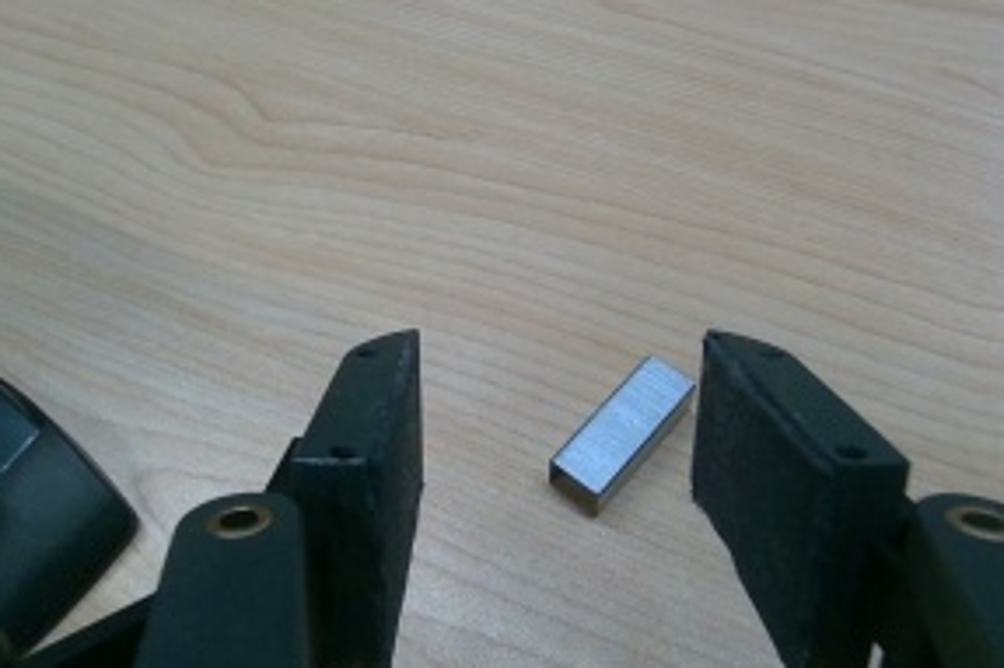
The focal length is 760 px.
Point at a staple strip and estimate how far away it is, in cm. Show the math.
Pixel: (620, 431)
Endpoints: (568, 493), (677, 369)
Apparent size = √((677 - 568)² + (493 - 369)²) = 165 px
Physical size ≈ 3.6 cm
Distance = focal length × physical size / apparent size = 760 × 3.6 / 165 = 16.6 cm
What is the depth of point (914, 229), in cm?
20.0
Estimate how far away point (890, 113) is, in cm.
23.0
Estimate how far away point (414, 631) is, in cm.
14.4
